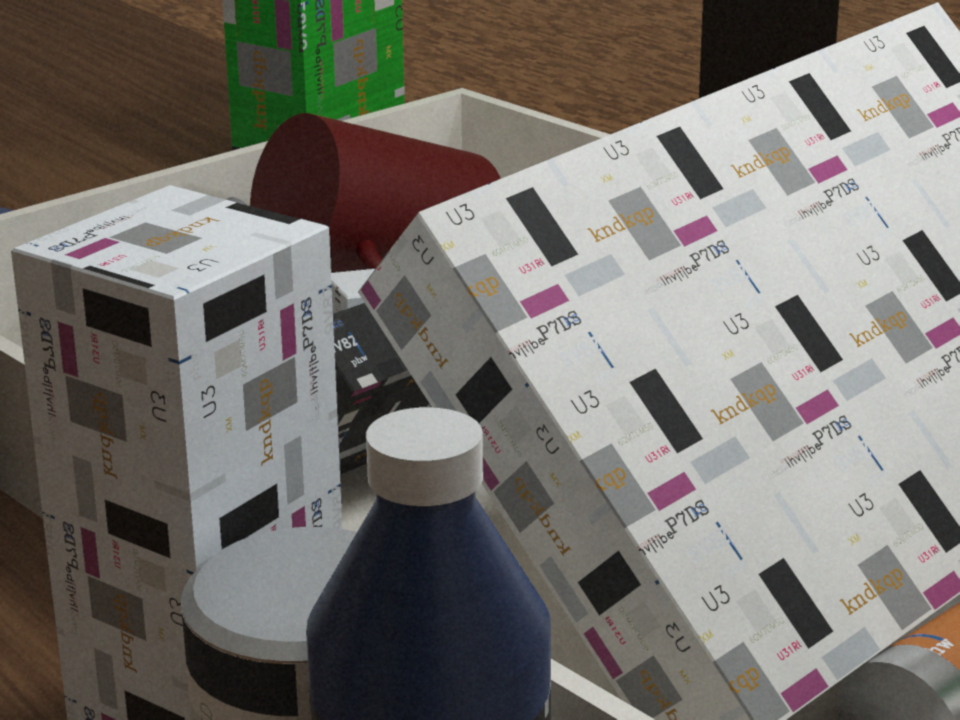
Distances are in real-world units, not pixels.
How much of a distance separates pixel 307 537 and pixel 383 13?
65.3 centimetres

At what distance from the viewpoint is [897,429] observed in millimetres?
700

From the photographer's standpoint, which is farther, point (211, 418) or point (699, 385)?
point (699, 385)

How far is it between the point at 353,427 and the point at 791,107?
228mm

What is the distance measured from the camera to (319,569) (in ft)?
1.92

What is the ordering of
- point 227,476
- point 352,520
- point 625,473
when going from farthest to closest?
1. point 352,520
2. point 625,473
3. point 227,476

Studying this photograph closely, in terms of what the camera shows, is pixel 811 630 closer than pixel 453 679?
No

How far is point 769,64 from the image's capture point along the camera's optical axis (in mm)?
3401

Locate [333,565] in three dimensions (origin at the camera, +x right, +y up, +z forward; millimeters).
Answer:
(-45, -63, 586)

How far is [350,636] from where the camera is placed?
0.49 metres

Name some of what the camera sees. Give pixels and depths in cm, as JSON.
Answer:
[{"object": "bottle", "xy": [428, 592], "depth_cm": 48.7}]

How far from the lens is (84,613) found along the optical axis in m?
0.64

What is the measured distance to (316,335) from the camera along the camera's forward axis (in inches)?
24.29

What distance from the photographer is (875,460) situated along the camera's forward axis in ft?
2.26

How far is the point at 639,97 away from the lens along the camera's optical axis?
13.306 feet

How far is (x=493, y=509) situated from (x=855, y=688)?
0.743ft

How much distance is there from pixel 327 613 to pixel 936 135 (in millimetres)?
398

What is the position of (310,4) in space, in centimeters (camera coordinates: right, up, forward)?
(-10.1, 21.2, 113.3)
